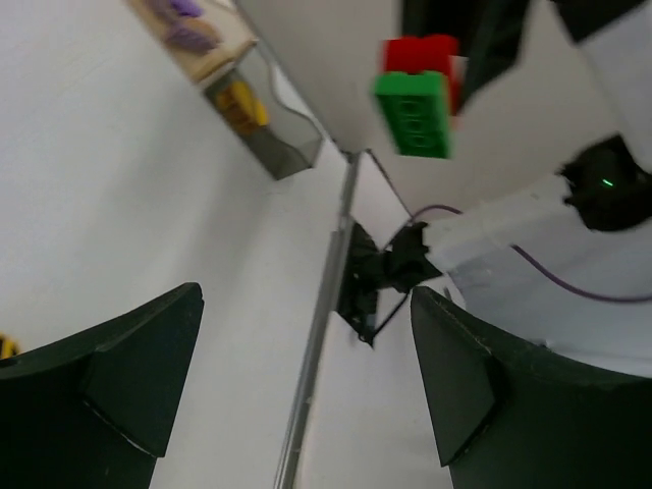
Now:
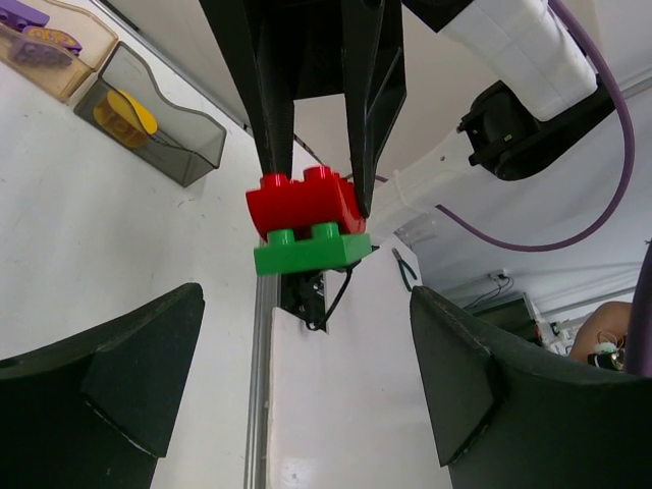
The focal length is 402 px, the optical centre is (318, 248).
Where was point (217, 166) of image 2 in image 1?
[310, 166]
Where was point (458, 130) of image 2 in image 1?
[556, 174]
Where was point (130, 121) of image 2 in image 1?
[246, 111]
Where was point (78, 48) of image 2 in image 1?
[221, 41]
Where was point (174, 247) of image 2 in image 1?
[258, 231]
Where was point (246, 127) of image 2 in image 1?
[333, 141]
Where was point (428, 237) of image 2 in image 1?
[481, 285]
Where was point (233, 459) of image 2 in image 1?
[272, 443]
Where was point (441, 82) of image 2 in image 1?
[531, 132]
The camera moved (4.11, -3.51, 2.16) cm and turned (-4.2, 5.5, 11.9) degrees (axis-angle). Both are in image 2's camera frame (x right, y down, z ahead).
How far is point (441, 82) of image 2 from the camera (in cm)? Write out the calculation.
Match in image 1: (531, 132)
Lens distortion: small
With the camera's turn undone = (531, 132) rotated by (4.2, -5.5, -11.9) degrees = (459, 68)
Parallax in x = 459 - 441 = 18 px
Pixels from centre = 459 - 318 = 141 px
Depth = (focal length * move right - pixels from centre * move ahead) / parallax = (402 * 4.11 - 141 * 2.16) / 18 = (1652.22 - 304.56) / 18 = 1347.66 / 18 = 74.9 cm
